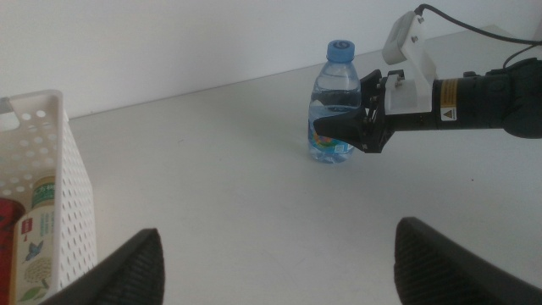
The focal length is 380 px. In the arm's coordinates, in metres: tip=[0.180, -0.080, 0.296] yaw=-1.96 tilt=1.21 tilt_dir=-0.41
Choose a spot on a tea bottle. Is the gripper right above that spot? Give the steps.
Tea bottle: pixel (35, 246)
Where the gripper would land: below the image
Gap right in the image ≈ -0.223 m
Gap up in the image ≈ 0.152 m
Image right, in the arm's axes = (cos(yaw), sin(yaw)) = (cos(-1.96), sin(-1.96)) = (-0.379, -0.925)
Image up, in the arm's axes = (-sin(yaw), cos(yaw)) = (0.925, -0.379)
Move = gap right * image right + gap up * image up = -0.223 * (-0.379, -0.925) + 0.152 * (0.925, -0.379) = (0.225, 0.149) m
Goal = tip + move = (0.180, -0.080) + (0.225, 0.149) = (0.405, 0.069) m
Length of the move = sqrt(0.225^2 + 0.149^2) = 0.270 m
Lined up (within 0.02 m)? 0.270 >= 0.02, so no
